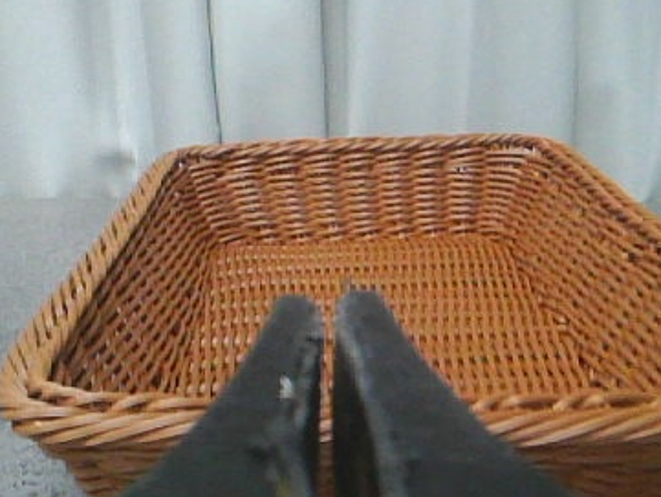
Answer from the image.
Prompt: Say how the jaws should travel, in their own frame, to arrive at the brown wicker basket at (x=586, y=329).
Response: 0.117 meters to the right, 0.138 meters down, 0.237 meters forward

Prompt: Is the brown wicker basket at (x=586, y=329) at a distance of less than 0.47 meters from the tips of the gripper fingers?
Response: Yes

